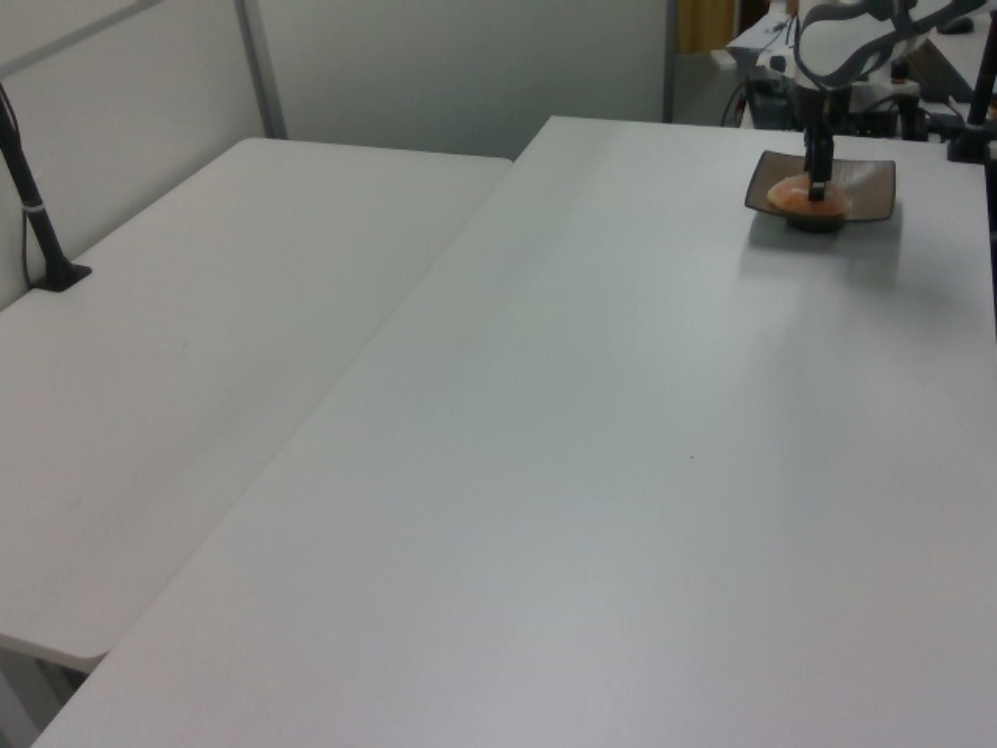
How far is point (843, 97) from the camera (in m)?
1.334
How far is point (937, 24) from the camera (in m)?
1.067
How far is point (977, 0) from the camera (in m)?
1.023
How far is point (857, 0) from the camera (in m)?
1.171
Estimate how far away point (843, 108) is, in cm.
134.6
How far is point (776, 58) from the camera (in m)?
1.364
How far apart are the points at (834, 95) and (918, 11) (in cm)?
26.5
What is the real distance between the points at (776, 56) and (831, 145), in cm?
15.1
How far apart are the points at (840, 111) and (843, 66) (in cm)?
19.1
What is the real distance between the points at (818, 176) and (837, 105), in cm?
10.1
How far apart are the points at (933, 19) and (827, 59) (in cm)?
13.7
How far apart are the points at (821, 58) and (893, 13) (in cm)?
10.4
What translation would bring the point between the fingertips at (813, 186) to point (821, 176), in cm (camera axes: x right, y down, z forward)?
-1.7, 0.3, -8.5
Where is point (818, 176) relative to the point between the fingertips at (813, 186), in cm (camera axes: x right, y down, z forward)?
-2.1, 0.3, -8.4
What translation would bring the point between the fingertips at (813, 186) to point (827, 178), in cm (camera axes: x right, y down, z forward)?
-0.9, 0.6, -8.8
